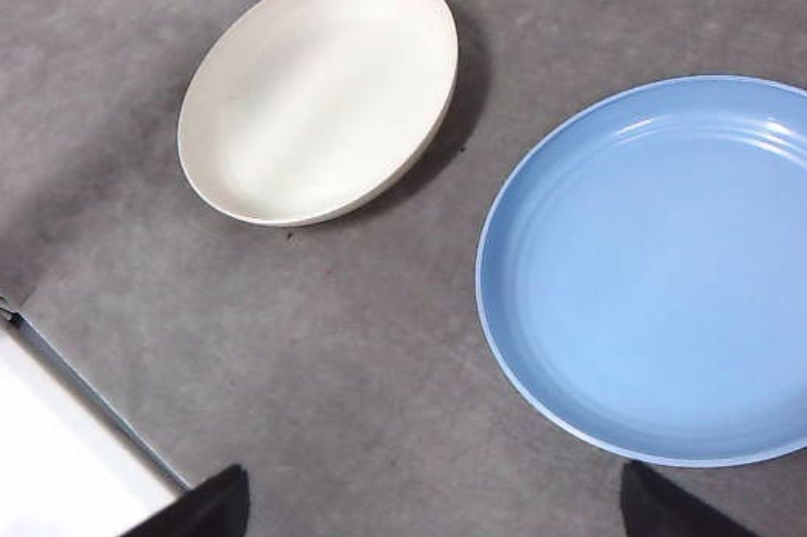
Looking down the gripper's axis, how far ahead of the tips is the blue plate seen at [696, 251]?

0.229m.

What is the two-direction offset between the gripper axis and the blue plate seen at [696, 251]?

Right by 0.130m and down by 0.021m.

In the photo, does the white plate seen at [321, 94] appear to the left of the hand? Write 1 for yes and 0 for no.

1

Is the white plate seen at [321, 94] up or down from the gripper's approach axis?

Up.

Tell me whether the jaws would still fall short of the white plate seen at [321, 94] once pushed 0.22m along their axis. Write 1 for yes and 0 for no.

1

